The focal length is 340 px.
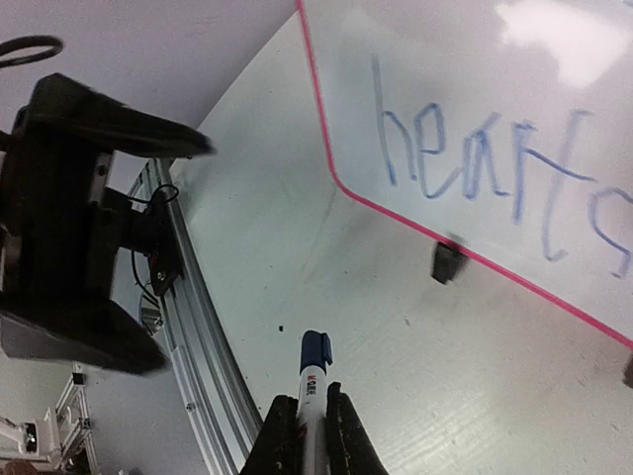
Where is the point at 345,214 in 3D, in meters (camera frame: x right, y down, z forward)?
(0.035, -0.022, 0.325)

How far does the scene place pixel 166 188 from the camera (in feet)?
1.86

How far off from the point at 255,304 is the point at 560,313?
0.29 meters

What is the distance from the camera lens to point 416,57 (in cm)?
16.1

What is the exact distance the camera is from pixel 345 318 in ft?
0.96

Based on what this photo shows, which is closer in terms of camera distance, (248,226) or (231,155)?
(248,226)

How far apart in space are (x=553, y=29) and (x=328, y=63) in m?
0.15

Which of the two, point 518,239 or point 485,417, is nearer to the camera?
point 518,239

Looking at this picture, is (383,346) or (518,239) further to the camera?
(383,346)

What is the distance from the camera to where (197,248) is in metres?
0.47

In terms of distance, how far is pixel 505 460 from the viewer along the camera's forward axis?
0.17 meters

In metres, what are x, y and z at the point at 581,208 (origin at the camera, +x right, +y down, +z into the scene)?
(0.133, -0.014, 0.130)

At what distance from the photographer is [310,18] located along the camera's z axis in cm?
20.0

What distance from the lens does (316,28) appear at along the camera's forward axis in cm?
20.1

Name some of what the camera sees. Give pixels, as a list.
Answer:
- white marker (315, 374)

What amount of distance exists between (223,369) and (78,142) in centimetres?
30.4

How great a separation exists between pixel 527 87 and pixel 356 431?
0.503 ft

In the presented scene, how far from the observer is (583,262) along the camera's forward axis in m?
0.14
